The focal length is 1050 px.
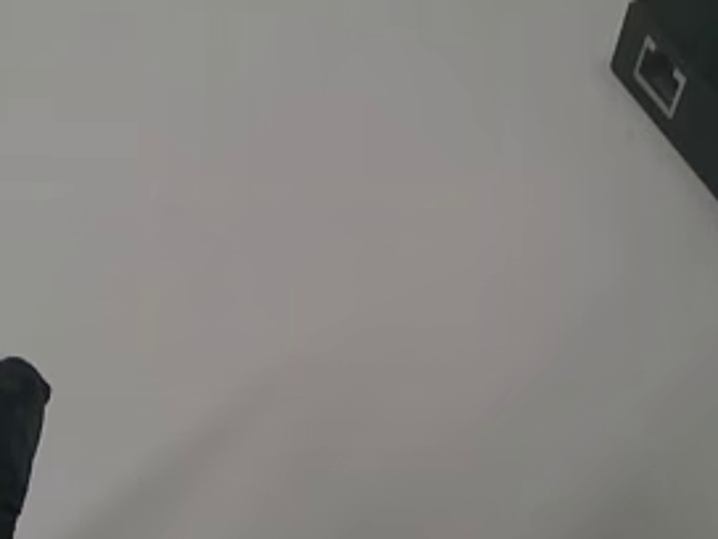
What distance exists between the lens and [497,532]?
15.6 cm

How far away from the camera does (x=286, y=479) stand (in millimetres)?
165

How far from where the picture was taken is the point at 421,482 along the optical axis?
164mm

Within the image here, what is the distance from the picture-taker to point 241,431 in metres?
0.172

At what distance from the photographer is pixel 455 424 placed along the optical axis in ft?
0.560

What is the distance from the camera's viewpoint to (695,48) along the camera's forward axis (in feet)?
0.684
